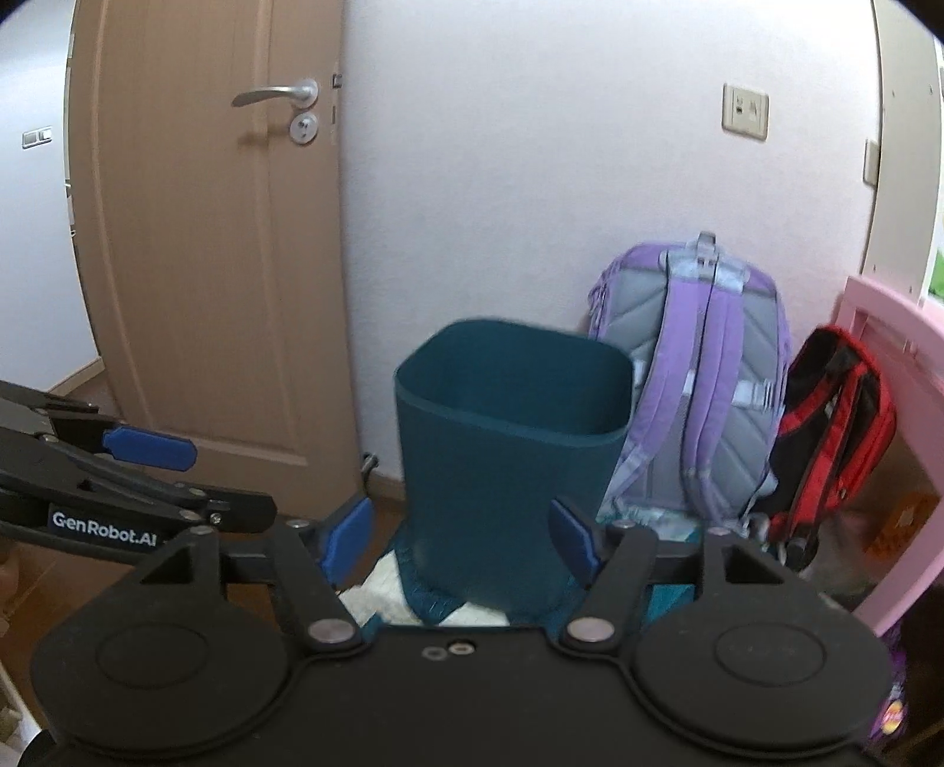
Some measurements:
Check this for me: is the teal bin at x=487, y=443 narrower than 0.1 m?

No.

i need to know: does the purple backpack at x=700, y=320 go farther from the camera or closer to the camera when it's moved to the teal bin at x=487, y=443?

Closer.

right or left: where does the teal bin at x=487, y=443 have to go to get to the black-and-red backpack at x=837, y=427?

Right.

